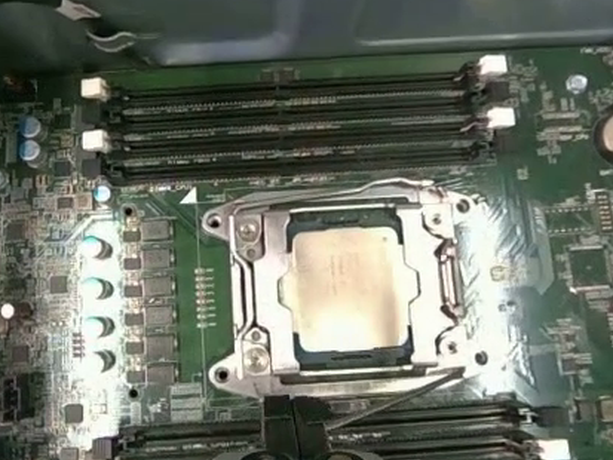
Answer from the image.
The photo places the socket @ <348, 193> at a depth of 22.4 cm.
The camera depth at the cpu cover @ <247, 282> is 21.4 cm.
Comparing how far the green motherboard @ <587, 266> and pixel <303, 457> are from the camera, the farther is the green motherboard @ <587, 266>.
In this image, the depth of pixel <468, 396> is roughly 22.0 cm.
